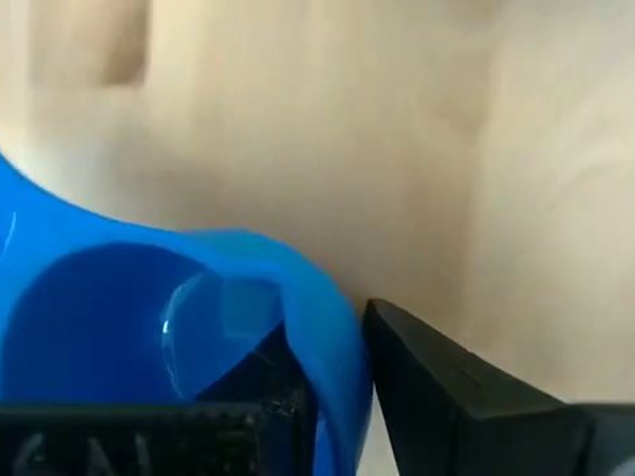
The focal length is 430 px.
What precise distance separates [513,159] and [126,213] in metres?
0.103

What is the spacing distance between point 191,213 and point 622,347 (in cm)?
10.8

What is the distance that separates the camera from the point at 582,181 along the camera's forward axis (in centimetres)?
9.2

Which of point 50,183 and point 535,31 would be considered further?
point 50,183

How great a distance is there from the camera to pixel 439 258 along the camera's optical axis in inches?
3.98

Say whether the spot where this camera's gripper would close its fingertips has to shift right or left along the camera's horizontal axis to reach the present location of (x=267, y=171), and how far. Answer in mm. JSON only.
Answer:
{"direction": "left", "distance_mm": 20}

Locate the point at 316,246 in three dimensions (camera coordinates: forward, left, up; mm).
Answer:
(109, 0, -2)

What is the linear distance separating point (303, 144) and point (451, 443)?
7.3cm

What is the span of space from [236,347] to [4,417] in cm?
8.2

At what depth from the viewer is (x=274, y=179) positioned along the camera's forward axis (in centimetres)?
11.0

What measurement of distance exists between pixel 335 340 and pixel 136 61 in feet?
0.307

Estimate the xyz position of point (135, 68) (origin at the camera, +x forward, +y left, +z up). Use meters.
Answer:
(0.118, 0.051, 0.047)

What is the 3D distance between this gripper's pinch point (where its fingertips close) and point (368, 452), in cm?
3.8

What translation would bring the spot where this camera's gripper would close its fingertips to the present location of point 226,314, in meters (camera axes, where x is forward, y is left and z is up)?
(0.005, 0.032, -0.002)

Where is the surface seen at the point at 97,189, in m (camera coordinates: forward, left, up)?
(0.125, 0.066, 0.014)

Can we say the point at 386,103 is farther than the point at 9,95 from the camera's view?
No

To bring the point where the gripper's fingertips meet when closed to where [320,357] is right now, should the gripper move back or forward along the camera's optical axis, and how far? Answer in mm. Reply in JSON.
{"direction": "back", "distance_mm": 33}

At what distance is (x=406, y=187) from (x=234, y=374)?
0.060m

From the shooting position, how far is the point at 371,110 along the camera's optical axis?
0.102 meters

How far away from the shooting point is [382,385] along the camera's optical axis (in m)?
0.095

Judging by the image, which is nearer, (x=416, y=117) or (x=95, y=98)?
(x=416, y=117)

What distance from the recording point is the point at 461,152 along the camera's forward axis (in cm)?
9.8

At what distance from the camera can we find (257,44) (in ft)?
0.354

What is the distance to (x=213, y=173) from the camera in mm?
115

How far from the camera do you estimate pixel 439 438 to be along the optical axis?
6.6 centimetres
